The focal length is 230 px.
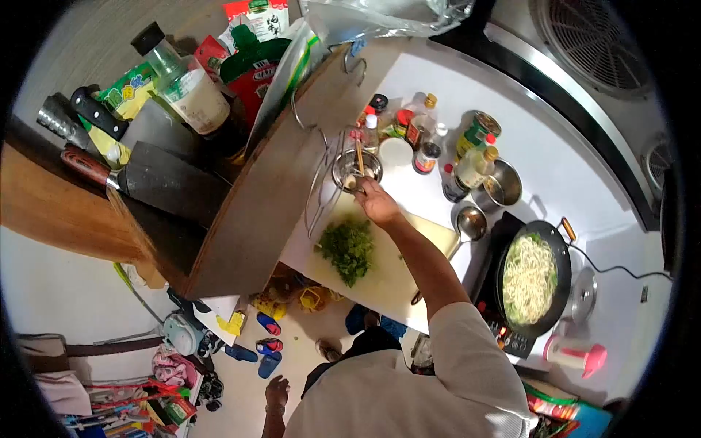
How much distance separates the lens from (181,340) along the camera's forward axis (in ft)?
3.870

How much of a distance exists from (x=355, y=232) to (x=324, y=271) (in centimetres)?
14.7

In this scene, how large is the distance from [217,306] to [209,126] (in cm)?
111.2

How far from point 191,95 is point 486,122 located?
677 mm

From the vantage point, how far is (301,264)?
66.4 cm

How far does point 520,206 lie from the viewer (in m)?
0.607

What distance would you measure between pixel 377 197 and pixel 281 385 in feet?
2.068

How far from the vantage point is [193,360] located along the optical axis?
1.194 m

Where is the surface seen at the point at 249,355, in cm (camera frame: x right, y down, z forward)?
(-63.1, 98.2, 131.6)

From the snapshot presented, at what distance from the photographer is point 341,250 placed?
24.47 inches

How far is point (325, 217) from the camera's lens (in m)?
0.690

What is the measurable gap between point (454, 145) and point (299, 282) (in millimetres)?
1050

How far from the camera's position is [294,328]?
1.312 m

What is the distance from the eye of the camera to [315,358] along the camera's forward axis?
4.035ft

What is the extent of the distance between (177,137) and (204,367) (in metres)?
1.716

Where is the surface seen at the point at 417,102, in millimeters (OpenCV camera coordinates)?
(252, -368, 599)

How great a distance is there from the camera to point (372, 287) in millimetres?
623

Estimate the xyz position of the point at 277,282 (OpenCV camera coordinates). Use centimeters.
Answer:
(-31.3, 32.7, 111.6)
